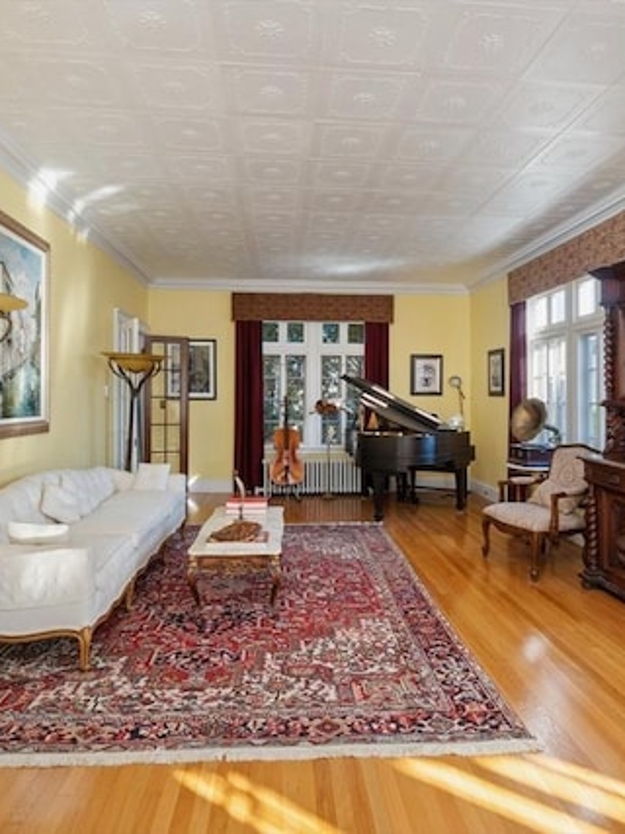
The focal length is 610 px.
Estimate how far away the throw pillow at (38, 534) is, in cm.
315.2
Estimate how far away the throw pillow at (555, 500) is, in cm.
504.7
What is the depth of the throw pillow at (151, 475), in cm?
552.9
